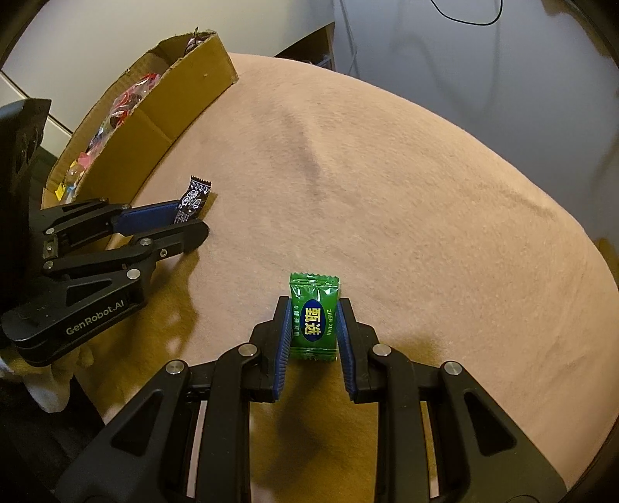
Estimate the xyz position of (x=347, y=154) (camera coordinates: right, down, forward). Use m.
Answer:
(0.023, -0.058, 0.143)

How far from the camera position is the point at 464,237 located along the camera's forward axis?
11.8 cm

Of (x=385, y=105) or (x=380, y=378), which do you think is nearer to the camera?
(x=380, y=378)

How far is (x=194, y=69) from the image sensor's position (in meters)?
0.144

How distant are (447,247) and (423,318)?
0.042 metres

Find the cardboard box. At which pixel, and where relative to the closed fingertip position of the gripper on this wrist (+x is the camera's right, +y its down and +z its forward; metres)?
(174, 105), offset (-0.117, -0.156, 0.022)

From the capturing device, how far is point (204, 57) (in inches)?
5.61

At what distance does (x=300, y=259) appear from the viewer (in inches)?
5.18

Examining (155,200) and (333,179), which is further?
(155,200)

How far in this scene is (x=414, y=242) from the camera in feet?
0.403

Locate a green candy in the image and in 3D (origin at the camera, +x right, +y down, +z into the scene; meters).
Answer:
[314,317], at (0.002, 0.035, 0.111)

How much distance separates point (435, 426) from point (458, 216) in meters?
0.112

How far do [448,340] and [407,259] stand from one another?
0.168 ft

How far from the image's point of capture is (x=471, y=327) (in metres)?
0.104

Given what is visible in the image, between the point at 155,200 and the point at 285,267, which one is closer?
the point at 285,267

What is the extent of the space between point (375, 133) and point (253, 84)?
0.420 feet

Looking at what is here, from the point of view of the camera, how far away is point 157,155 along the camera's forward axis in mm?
169

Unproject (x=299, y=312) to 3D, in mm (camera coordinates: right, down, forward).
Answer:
(-6, 32, 112)

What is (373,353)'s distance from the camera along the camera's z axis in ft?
0.245
